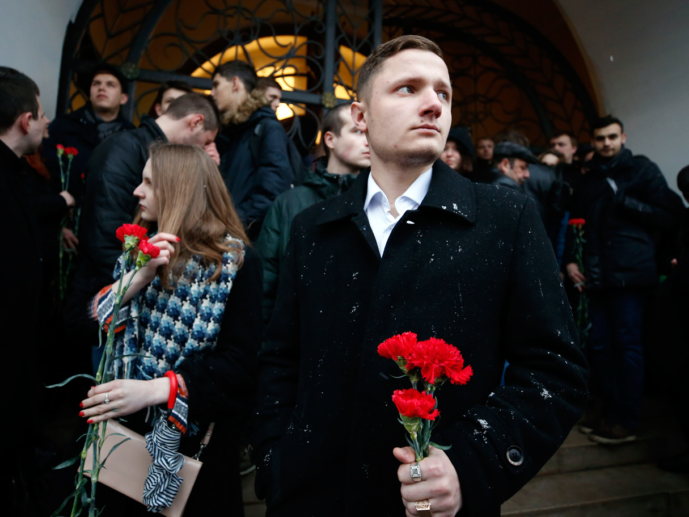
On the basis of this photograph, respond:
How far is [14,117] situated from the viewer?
2164mm

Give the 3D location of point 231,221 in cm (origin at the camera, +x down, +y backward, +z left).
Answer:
(-14, -194, 43)

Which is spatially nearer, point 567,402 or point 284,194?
point 567,402

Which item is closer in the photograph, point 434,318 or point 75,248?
point 434,318

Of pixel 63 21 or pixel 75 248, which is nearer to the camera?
pixel 75 248

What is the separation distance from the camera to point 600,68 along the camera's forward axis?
571 centimetres

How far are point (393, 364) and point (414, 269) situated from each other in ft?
0.71

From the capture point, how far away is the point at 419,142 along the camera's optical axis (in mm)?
1220

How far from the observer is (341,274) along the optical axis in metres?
1.26

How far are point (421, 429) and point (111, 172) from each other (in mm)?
1969

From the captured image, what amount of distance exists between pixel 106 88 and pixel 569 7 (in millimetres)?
4932

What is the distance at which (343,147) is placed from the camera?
273 centimetres

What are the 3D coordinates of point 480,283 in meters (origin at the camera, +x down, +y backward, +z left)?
(0.06, -1.13, -0.30)

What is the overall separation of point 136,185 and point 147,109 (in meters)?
5.65

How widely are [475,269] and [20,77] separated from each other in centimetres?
223

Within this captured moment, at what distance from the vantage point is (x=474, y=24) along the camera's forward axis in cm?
680

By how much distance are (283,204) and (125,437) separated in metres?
1.41

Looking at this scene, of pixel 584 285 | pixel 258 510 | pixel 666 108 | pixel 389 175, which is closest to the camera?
pixel 389 175

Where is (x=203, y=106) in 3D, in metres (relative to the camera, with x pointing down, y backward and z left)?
(-0.82, -2.77, 0.76)

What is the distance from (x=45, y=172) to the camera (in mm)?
2957

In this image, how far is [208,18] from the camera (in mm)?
6940

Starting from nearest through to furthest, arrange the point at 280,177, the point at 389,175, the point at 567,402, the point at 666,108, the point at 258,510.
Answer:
1. the point at 567,402
2. the point at 389,175
3. the point at 258,510
4. the point at 280,177
5. the point at 666,108

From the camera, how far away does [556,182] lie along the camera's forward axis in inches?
151
